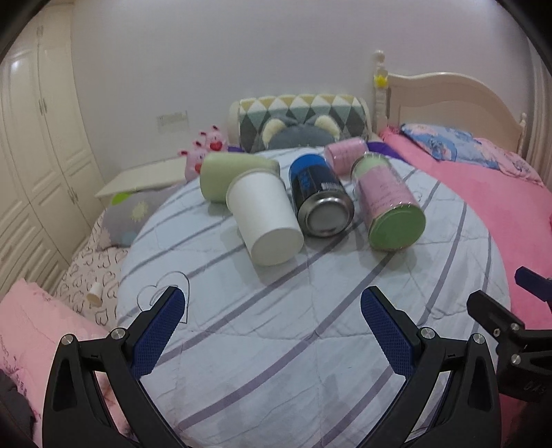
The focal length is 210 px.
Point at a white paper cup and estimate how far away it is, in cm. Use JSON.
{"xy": [259, 204], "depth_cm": 20.1}
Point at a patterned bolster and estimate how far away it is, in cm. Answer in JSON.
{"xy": [345, 109], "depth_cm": 91.3}
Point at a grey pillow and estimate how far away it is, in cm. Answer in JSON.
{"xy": [125, 218], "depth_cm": 92.1}
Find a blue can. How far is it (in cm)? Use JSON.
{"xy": [324, 209], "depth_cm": 21.5}
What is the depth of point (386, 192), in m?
0.193
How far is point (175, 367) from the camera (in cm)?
13.1
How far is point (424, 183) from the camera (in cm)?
31.1
